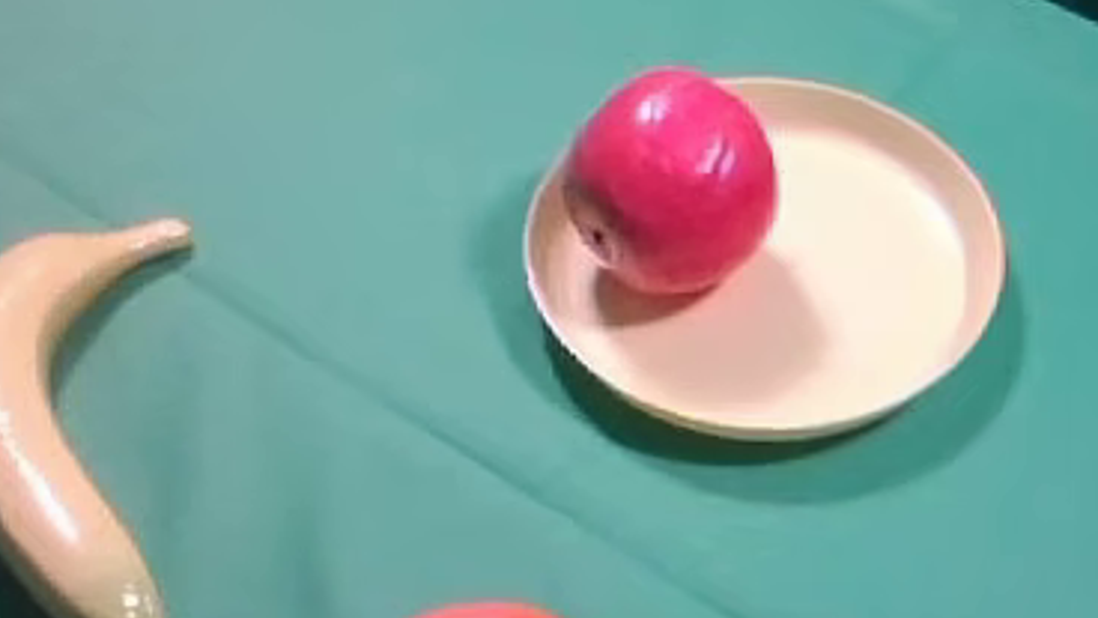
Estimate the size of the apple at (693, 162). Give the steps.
Real size ≈ 7.4 cm
Edges: (598, 258), (748, 108)
Size in the image = √((748 - 598)² + (258 - 108)²) = 212 px
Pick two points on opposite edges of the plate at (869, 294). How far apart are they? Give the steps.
Real size ≈ 17.7 cm
Edges: (580, 360), (965, 167)
Size in the image = √((965 - 580)² + (360 - 167)²) = 431 px
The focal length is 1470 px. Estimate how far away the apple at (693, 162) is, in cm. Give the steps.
Depth = focal length × real size / size in the image = 1470 × 7.4 / 212 = 51.3 cm
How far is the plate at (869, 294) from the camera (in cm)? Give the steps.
Depth = focal length × real size / size in the image = 1470 × 17.7 / 431 = 60.4 cm
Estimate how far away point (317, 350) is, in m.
0.550
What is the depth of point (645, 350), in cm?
55.4
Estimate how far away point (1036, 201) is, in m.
0.615
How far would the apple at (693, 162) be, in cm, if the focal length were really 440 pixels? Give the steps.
Depth = focal length × real size / size in the image = 440 × 7.4 / 212 = 15.4 cm
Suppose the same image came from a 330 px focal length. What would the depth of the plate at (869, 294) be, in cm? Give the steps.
Depth = focal length × real size / size in the image = 330 × 17.7 / 431 = 13.6 cm
